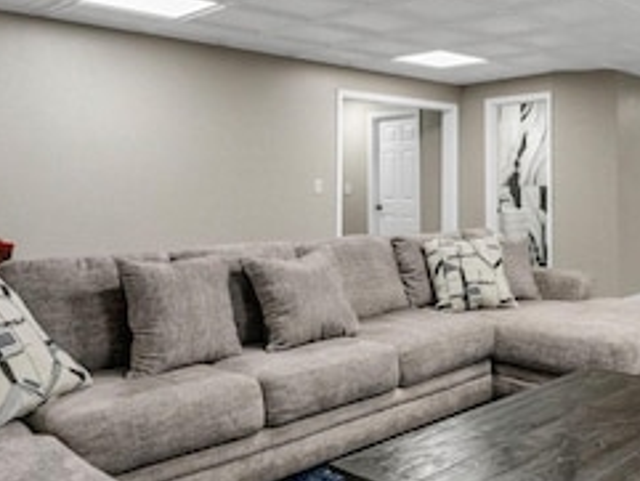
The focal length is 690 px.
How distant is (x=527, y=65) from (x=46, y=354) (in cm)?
481

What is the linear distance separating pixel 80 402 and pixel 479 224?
209 inches

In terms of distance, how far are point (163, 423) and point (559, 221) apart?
501 cm

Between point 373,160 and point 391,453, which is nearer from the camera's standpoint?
point 391,453

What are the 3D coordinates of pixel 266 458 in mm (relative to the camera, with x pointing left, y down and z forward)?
(153, 806, 2854)

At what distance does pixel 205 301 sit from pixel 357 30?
2.64 m

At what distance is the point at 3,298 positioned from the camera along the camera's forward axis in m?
2.75

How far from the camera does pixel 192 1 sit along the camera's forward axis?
452 cm

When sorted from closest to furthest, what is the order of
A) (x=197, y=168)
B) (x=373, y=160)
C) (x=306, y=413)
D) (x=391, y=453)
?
(x=391, y=453)
(x=306, y=413)
(x=197, y=168)
(x=373, y=160)

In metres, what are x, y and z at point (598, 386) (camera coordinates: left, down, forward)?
(-1.04, 0.55, 2.47)

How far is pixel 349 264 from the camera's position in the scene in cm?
394

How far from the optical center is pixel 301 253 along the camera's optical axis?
3.78 meters

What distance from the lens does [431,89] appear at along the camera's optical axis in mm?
7268

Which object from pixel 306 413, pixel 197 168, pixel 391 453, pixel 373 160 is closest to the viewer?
pixel 391 453

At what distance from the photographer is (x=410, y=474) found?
189cm

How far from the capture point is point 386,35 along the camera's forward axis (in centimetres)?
509

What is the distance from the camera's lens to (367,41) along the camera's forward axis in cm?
532

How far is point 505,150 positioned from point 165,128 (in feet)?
11.4

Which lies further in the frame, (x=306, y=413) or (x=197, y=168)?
(x=197, y=168)

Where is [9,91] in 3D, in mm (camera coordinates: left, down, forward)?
(1934, -1018, 5125)

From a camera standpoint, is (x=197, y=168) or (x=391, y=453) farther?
(x=197, y=168)

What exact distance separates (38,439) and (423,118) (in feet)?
20.1

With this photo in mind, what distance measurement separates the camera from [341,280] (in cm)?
370
